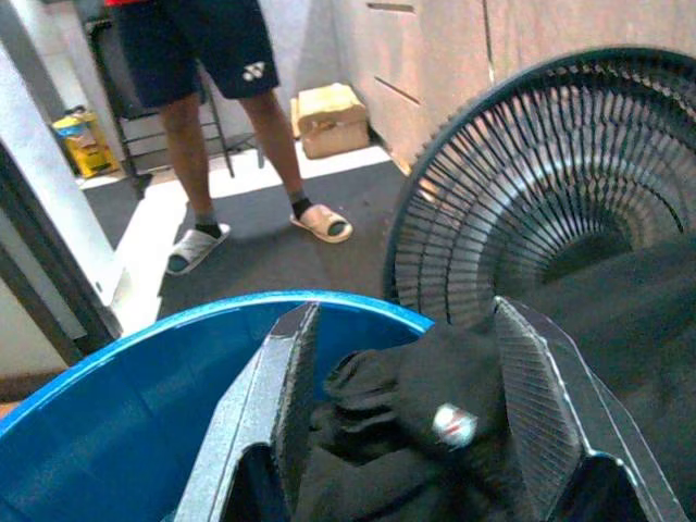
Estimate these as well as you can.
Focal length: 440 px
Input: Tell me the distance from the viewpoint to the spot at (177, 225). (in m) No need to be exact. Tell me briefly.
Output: Seen from the camera, the spot at (177, 225) lies at a depth of 1.55 meters.
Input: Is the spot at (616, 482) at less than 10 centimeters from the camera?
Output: Yep
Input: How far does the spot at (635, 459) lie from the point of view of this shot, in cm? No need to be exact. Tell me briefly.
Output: The camera is separated from the spot at (635, 459) by 7 centimeters.
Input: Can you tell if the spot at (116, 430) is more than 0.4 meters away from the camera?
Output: Nope
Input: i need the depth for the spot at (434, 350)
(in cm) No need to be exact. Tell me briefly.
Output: Seen from the camera, the spot at (434, 350) lies at a depth of 22 centimeters.
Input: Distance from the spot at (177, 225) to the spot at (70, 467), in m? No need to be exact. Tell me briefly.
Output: The Euclidean distance from the spot at (70, 467) to the spot at (177, 225) measures 1.37 meters.
